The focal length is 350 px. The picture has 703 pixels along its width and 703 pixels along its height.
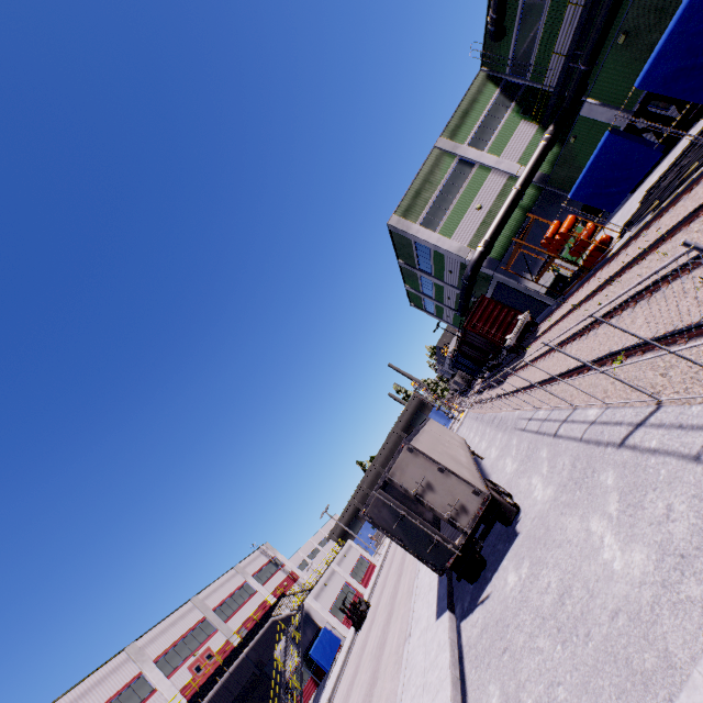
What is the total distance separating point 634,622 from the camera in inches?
183

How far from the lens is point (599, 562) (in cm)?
597

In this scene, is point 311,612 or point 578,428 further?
point 311,612

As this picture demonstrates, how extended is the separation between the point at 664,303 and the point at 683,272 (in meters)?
0.73

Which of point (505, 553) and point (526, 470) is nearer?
point (505, 553)

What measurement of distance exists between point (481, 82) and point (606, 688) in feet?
129

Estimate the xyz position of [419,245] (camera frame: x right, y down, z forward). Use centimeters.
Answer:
(619, -971, 3219)

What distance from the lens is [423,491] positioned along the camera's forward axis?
10398 mm

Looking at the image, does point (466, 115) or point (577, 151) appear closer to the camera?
point (577, 151)

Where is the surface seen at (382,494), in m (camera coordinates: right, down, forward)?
(0.90, 4.13, 10.13)

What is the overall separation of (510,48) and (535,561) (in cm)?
3654

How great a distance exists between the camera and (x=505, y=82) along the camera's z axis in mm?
30562

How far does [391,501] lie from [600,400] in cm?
592

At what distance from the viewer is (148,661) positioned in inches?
1148

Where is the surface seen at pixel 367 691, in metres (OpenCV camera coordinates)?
(0.68, 14.55, 15.05)

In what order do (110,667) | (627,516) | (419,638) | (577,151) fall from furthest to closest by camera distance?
(110,667) → (577,151) → (419,638) → (627,516)

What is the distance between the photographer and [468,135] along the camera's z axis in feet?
100

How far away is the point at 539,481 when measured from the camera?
10594 mm

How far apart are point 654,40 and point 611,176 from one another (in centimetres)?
879

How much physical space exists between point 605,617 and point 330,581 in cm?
4066

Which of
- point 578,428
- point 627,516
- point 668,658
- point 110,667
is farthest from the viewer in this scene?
point 110,667

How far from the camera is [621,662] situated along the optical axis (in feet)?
14.8

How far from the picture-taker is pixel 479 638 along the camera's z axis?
28.1ft
